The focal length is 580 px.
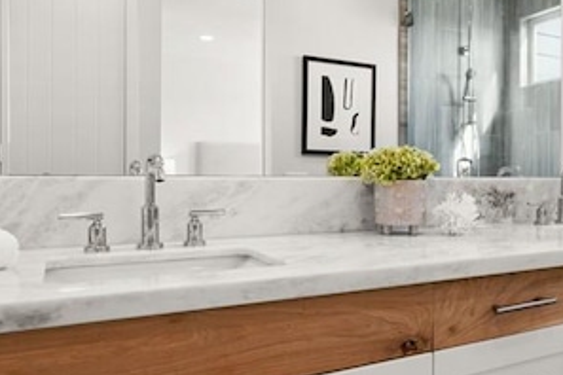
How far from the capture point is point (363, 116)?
5.68ft

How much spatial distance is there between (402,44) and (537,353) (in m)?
1.04

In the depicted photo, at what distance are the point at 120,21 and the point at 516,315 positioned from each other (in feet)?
3.80

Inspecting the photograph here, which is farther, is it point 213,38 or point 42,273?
point 213,38

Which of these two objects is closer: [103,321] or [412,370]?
[103,321]

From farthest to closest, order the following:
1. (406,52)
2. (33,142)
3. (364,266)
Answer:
(406,52)
(33,142)
(364,266)

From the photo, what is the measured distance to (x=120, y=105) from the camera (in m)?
1.49

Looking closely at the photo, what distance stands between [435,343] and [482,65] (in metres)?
1.21

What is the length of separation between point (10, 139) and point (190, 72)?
0.44 meters

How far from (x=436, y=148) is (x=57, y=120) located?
1.09 meters

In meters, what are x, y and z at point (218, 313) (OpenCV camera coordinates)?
(-0.09, 0.19, 0.88)

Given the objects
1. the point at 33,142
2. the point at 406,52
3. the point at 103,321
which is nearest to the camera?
the point at 103,321

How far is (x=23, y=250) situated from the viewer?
1333 millimetres

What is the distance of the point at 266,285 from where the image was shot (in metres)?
0.89

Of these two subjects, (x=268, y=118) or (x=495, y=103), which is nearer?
(x=268, y=118)

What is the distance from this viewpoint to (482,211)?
6.05ft

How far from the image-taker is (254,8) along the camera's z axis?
162 cm

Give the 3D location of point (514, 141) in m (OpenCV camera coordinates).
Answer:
(0.85, -0.17, 1.97)

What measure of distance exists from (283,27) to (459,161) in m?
0.72

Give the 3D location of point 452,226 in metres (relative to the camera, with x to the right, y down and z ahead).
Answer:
(0.48, 0.11, 1.56)

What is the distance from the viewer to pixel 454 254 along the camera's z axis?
1.11 meters

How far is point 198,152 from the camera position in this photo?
1537 mm

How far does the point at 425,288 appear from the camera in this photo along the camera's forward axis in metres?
1.03
